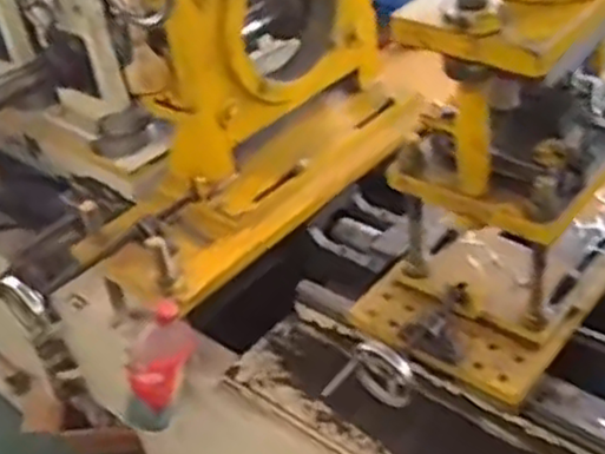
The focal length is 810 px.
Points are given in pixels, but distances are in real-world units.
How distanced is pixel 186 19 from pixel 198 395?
2.000 ft

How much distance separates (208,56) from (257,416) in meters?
0.567

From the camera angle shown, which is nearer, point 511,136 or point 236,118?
point 511,136

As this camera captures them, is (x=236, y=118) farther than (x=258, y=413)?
Yes

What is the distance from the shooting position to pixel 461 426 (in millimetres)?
1163

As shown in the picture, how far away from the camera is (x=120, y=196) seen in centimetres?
160.1

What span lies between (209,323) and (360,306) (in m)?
0.282

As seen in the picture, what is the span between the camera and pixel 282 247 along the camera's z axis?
136.1cm

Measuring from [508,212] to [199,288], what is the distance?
0.485 metres

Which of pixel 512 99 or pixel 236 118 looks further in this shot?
pixel 236 118

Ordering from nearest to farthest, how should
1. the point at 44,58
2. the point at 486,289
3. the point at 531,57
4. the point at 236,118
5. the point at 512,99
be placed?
the point at 531,57 → the point at 512,99 → the point at 486,289 → the point at 236,118 → the point at 44,58

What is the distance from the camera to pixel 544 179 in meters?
0.993

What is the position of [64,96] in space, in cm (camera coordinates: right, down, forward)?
(-48.1, -26.7, 169.1)

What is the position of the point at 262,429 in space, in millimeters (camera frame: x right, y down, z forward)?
(-58, 301, 1240)

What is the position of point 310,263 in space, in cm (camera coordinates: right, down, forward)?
(1.5, 6.1, 138.2)

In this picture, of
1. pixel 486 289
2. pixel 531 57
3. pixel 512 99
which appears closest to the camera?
pixel 531 57

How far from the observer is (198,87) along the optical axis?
1.350 meters

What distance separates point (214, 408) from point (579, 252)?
0.640 m

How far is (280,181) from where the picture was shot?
1.470 meters

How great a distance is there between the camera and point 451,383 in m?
1.157

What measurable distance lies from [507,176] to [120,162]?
79.0 cm

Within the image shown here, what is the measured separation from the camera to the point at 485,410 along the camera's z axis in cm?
114.7

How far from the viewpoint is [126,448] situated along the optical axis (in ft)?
5.783
